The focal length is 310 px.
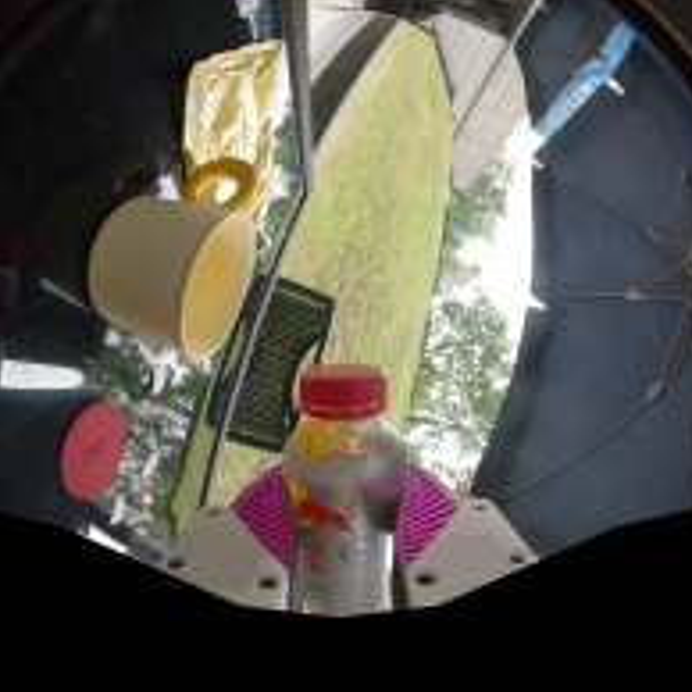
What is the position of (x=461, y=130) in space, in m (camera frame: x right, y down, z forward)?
(2.696, -4.893, 5.487)

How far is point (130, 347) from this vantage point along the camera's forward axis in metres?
0.202

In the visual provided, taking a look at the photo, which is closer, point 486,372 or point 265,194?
point 265,194

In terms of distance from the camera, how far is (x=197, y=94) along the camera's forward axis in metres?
0.138

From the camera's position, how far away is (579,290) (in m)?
1.425

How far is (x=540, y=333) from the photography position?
1.584 metres

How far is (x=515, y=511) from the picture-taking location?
1.329 metres

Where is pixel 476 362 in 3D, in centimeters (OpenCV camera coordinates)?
(239.0, 30.7, 539.1)

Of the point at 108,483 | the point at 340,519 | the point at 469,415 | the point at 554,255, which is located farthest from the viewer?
the point at 469,415

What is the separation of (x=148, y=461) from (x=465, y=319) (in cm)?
572.9

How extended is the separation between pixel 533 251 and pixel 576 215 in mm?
451

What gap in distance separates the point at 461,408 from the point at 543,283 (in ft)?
13.553

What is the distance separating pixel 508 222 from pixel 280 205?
21.373ft

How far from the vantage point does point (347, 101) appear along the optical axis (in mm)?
2063

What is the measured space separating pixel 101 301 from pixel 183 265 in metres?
0.062

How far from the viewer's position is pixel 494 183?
217.11 inches

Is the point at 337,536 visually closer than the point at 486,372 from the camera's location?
Yes

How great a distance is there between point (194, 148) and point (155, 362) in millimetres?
190

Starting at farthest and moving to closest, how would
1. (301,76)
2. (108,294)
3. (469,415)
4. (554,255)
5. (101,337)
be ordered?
(469,415) > (554,255) > (301,76) > (101,337) > (108,294)

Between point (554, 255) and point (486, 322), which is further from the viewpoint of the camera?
point (486, 322)

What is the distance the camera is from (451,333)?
545.0cm

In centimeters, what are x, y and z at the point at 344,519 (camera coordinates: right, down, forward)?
(0.0, 6.6, 10.6)

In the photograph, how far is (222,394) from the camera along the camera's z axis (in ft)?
1.691
